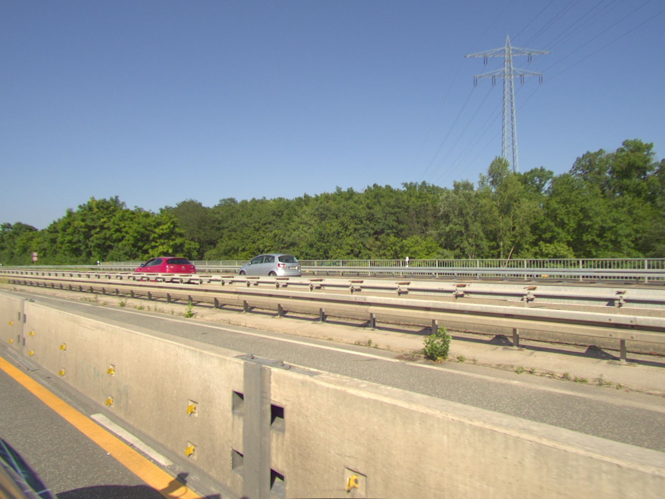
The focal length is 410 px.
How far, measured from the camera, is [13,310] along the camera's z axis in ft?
22.2

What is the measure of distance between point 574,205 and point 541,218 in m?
3.43

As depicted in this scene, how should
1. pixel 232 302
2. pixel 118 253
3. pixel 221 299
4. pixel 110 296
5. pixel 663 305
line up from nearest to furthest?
pixel 663 305
pixel 221 299
pixel 232 302
pixel 110 296
pixel 118 253

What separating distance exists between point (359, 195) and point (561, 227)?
96.5 ft

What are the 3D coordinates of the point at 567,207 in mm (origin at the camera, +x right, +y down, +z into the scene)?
(26287, -4539, 45917)

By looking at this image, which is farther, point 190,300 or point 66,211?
point 66,211

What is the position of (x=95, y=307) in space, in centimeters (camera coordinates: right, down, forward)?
(-790, 188, 1396)

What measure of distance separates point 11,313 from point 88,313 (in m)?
5.88

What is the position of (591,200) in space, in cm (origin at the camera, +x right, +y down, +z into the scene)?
(2801, -516, 4441)

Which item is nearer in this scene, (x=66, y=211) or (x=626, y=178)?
(x=626, y=178)

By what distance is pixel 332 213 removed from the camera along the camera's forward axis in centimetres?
5506

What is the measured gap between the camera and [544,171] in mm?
62458

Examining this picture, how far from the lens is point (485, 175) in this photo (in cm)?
4431

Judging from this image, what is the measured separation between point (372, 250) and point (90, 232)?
155 feet

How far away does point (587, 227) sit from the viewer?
142ft

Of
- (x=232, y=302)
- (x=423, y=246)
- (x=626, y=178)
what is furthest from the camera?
(x=626, y=178)

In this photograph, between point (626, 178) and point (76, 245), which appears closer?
point (626, 178)

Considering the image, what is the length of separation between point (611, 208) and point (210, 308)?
50225 mm

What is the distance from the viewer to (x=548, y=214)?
47713 millimetres

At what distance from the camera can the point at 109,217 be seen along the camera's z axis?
62.0m

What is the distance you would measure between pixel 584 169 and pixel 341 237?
40078 mm

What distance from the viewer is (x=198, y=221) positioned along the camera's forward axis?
2735 inches

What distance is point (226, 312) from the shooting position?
35.9ft
